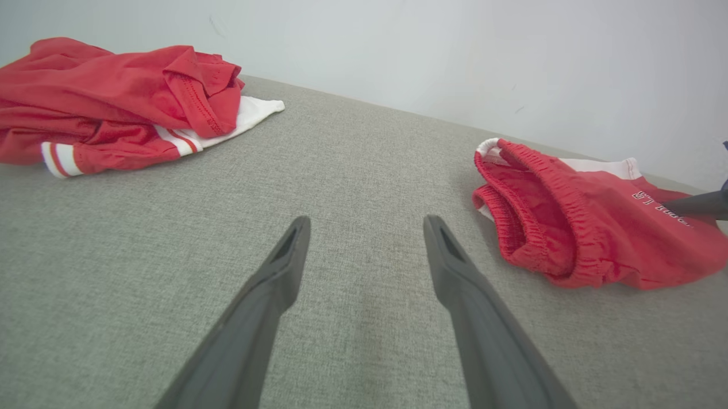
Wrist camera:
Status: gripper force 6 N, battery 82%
Operator: Do you think pixel (104, 18) or pixel (377, 186) is closer to the camera?
Robot: pixel (377, 186)
Operator: Which sits closer to the camera, pixel (272, 126) or the pale wall located at (426, 50), in this frame?
Robot: pixel (272, 126)
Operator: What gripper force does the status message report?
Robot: 6 N
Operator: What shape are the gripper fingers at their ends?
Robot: Narrow and tapered
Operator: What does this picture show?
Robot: A gripper's two dark fingers are held over a grey surface with red and white clothing lying on its left and right sides.
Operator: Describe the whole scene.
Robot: Two crumpled bundles of red and white fabric lie on a flat grey surface in front of a pale wall. Two dark gripper fingers reach in from the bottom edge with nothing between them. Part of another dark object comes in from the right edge, touching or near the bundle there.
